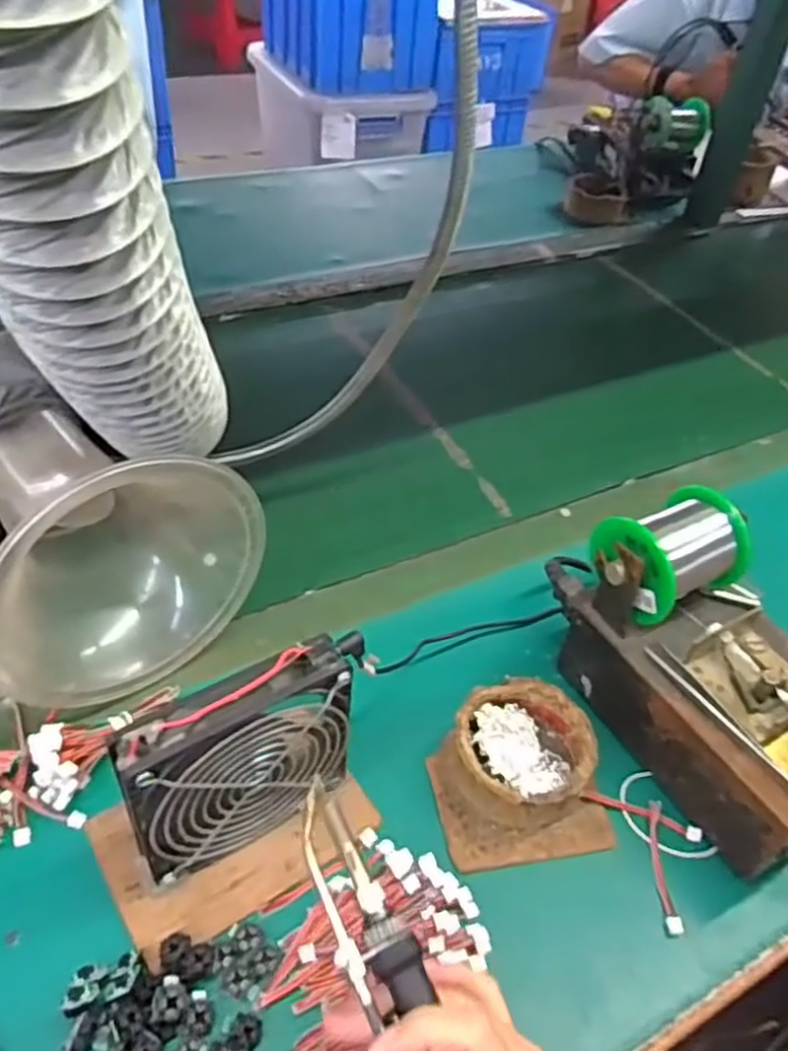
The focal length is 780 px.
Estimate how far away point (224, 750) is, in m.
0.398
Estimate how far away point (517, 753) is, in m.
0.462
